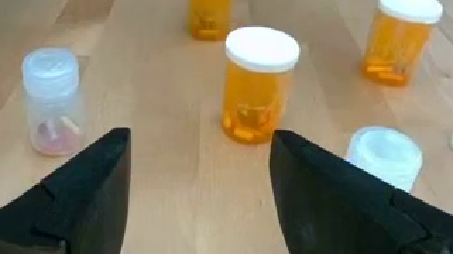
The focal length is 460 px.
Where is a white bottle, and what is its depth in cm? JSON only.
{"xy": [50, 64], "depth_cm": 26.5}
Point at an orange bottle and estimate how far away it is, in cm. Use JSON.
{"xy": [409, 11], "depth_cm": 33.5}
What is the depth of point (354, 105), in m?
0.347
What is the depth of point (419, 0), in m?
0.346
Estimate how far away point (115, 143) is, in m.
0.095
